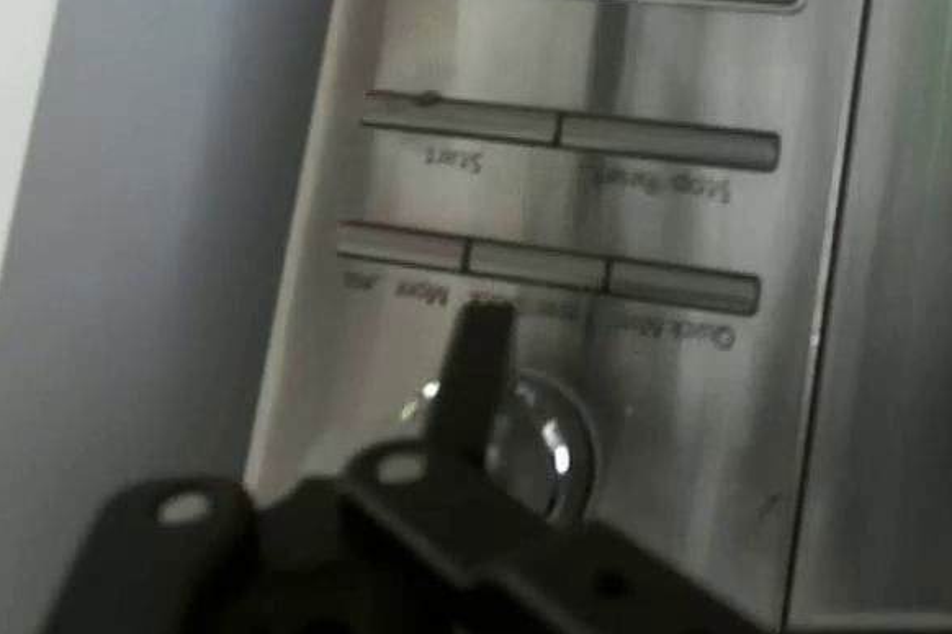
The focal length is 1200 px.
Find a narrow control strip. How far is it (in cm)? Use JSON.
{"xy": [398, 111], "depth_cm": 19.9}
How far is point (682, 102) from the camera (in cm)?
18.9
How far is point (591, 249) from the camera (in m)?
0.189
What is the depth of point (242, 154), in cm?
26.3
